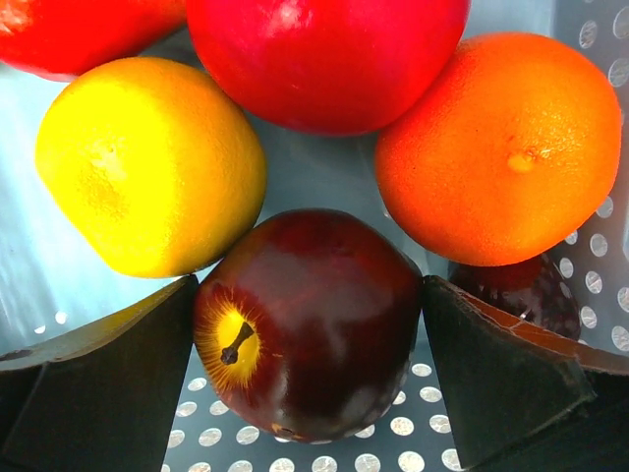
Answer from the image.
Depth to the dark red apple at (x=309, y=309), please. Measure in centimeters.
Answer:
10.9 centimeters
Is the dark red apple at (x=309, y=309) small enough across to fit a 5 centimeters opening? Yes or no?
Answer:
no
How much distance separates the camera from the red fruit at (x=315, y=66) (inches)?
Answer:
3.7 inches
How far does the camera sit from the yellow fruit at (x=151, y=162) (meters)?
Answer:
0.112 meters
